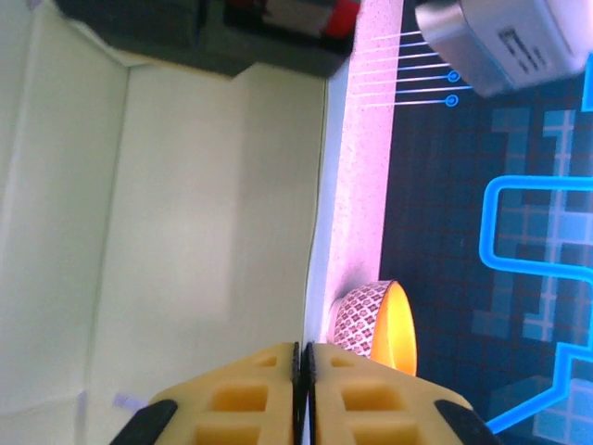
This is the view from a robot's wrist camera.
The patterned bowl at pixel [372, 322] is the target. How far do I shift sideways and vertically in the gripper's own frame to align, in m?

Right 0.069 meters / down 0.165 meters

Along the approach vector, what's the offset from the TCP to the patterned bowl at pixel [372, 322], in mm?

205 millimeters

